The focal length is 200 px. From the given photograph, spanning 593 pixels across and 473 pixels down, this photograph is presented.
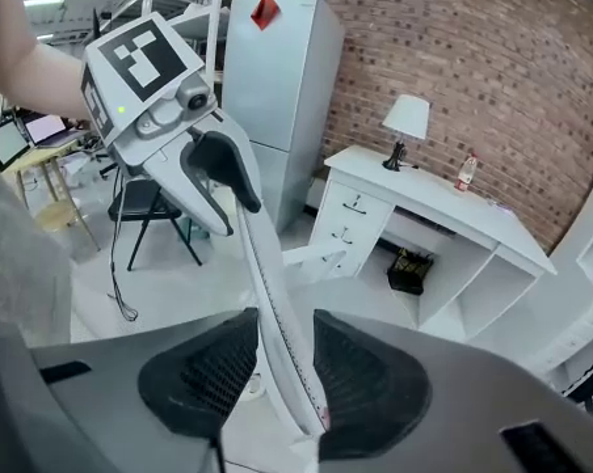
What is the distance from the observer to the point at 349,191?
33.86 inches

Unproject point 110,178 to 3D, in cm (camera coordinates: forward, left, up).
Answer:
(150.3, 191.7, 54.9)

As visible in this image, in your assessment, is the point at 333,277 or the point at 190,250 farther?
the point at 333,277

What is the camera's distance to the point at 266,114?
0.909m

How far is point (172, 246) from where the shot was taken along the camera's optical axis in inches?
45.18

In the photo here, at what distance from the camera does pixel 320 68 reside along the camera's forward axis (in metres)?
0.847

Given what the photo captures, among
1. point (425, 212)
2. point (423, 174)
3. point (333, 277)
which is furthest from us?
point (333, 277)

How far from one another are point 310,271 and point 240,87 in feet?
3.802

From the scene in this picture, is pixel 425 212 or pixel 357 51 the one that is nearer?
pixel 425 212

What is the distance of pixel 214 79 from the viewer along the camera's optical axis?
889mm

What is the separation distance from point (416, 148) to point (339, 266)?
3.133 feet

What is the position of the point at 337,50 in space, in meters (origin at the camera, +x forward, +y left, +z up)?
(0.908, -0.277, 1.143)

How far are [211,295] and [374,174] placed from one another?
999 mm

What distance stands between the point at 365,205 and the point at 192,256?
1032 mm

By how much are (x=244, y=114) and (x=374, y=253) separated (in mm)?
1356

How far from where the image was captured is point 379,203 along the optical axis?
0.826 metres

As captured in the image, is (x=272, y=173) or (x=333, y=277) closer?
(x=272, y=173)

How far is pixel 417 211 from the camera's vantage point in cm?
75.7

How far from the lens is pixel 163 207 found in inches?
31.63

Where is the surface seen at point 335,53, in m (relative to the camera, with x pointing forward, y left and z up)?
(0.900, -0.254, 1.105)

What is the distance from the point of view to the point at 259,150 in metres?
1.048

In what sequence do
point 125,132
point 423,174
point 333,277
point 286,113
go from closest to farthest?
point 125,132, point 286,113, point 423,174, point 333,277

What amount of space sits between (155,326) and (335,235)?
3.293 feet
